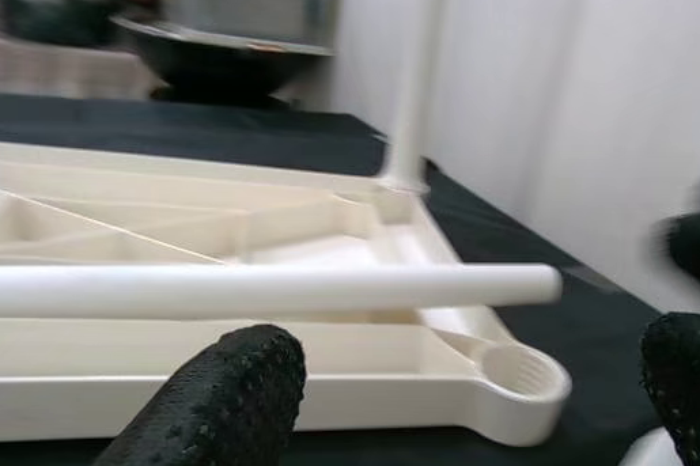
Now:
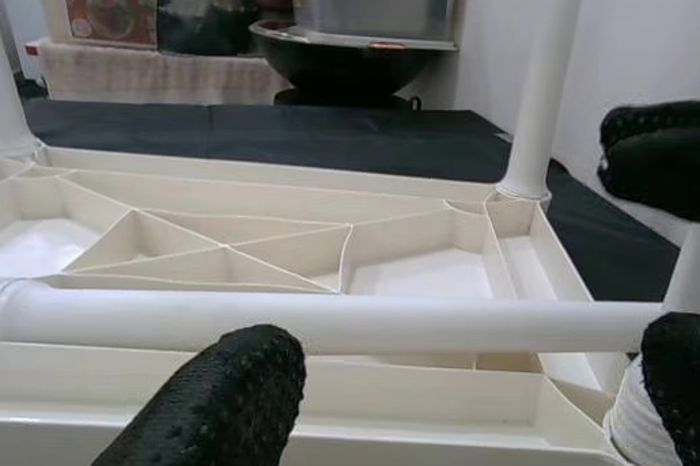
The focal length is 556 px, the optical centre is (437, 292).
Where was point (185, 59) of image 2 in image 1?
[38, 48]
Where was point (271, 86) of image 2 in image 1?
[137, 81]
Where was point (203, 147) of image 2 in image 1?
[76, 139]
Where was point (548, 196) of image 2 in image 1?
[427, 189]
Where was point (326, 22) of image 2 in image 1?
[201, 20]
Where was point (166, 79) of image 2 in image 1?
[16, 68]
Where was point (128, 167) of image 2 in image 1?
out of view
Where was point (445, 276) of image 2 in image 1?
[335, 257]
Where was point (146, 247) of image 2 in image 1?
[31, 231]
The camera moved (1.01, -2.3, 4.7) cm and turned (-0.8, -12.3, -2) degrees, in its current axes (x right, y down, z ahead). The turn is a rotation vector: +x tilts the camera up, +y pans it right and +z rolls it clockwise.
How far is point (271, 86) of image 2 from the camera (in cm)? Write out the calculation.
Match in image 1: (137, 81)
Lens distortion: small
Corrected for the turn = (137, 81) rotated by (0.8, 12.3, 2) degrees = (283, 83)
Shift in x = 283 - 271 = 12 px
Pixels from centre = 283 - 437 = -154 px
Depth = (focal length * move right - pixels from centre * move ahead) / shift = (556 * 1.01 - (-154) * 4.7) / 12 = (561.56 - (-723.8)) / 12 = 1285.36 / 12 = 107.1 cm
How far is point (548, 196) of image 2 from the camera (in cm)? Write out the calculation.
Match in image 1: (427, 189)
Lens distortion: small
Corrected for the turn = (427, 189) rotated by (0.8, 12.3, 2) degrees = (552, 181)
Shift in y = 181 - 196 = -15 px
Pixels from centre = 181 - 292 = -111 px
Depth = (focal length * move down - pixels from centre * move ahead) / shift = (556 * (-2.3) - (-111) * 4.7) / (-15) = (-1278.8 - (-521.7)) / (-15) = -757.1 / (-15) = 50.5 cm
